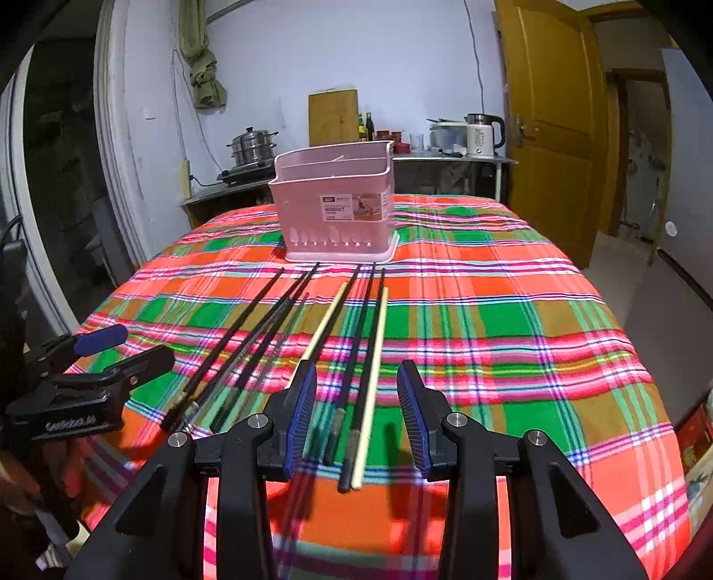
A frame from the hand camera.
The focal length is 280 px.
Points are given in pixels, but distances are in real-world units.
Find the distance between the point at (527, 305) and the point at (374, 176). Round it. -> The point at (527, 305) and the point at (374, 176) sit about 20 cm from each other.
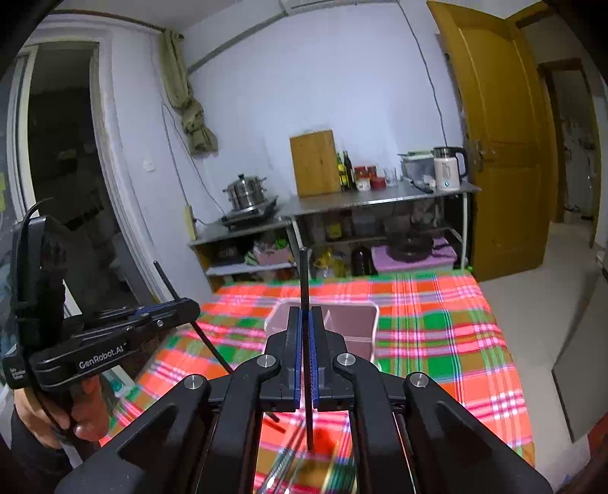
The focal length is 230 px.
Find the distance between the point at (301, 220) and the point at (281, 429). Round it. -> The point at (301, 220) and the point at (281, 429) sit about 125 cm from each other.
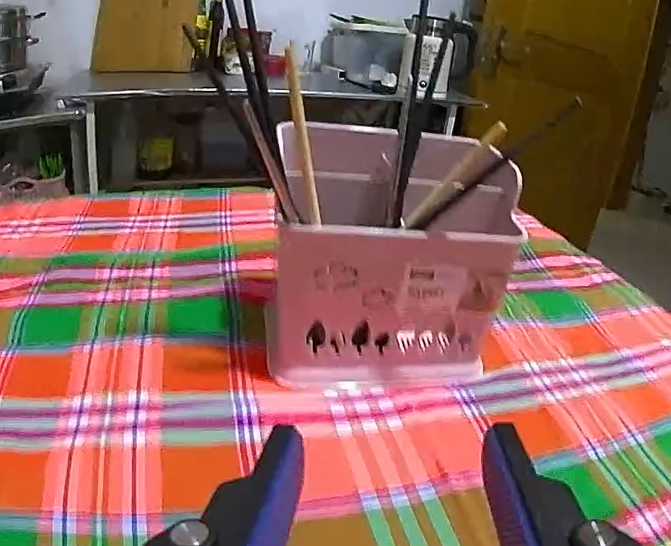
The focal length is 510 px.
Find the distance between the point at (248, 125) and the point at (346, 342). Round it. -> The point at (248, 125) and the point at (346, 342) sit about 14 cm from each other.
